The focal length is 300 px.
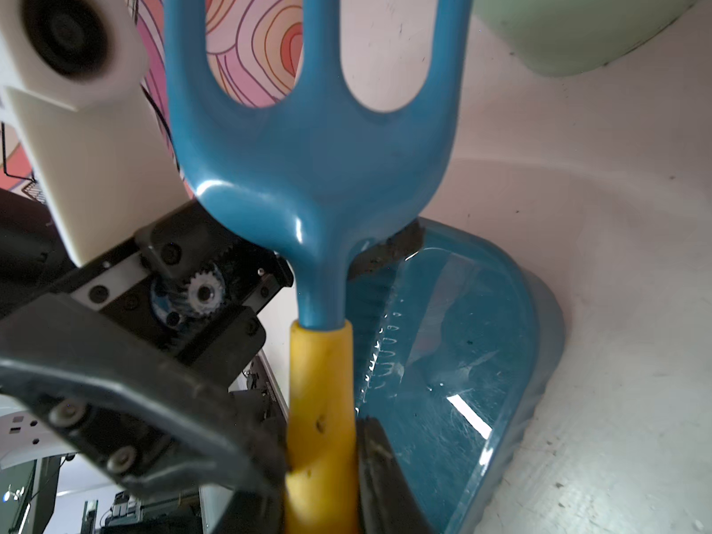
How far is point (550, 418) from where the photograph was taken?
0.190 meters

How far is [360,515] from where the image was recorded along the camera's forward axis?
0.201ft

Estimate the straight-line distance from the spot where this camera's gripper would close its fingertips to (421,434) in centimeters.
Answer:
19.4

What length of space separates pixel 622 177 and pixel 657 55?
5.9 cm

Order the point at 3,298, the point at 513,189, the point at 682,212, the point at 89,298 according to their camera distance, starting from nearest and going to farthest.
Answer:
the point at 89,298 → the point at 3,298 → the point at 682,212 → the point at 513,189

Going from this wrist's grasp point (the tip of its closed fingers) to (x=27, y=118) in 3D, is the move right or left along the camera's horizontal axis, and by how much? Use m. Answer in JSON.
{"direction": "left", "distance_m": 0.089}

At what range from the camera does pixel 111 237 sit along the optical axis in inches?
4.27

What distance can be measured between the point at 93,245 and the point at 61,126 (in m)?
0.039

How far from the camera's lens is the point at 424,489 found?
0.252m

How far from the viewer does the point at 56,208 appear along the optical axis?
0.303 feet

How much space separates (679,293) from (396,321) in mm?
183

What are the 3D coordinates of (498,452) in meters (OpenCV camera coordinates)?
(0.073, 0.090, 0.163)

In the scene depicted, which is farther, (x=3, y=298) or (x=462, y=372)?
(x=462, y=372)

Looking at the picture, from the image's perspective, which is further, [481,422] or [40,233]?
[481,422]

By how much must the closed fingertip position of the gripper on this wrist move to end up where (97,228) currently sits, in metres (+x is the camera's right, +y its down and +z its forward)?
(-0.089, -0.064, 0.009)

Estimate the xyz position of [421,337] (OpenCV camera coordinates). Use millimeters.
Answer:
(56, 58, 269)

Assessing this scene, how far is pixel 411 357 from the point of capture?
274mm

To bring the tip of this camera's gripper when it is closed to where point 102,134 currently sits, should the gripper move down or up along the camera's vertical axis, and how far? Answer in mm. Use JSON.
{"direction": "up", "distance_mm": 93}

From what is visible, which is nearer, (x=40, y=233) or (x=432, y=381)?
(x=40, y=233)

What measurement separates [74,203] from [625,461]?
0.875 feet

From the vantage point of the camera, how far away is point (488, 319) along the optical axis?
0.727ft

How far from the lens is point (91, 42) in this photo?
88mm

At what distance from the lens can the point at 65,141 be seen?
0.088 metres

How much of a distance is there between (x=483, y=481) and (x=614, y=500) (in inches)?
2.56

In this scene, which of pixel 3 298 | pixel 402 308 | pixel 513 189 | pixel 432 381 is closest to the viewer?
pixel 3 298

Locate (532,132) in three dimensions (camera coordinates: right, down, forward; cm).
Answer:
(11.8, -8.4, 21.4)

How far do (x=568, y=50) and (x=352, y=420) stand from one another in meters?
0.215
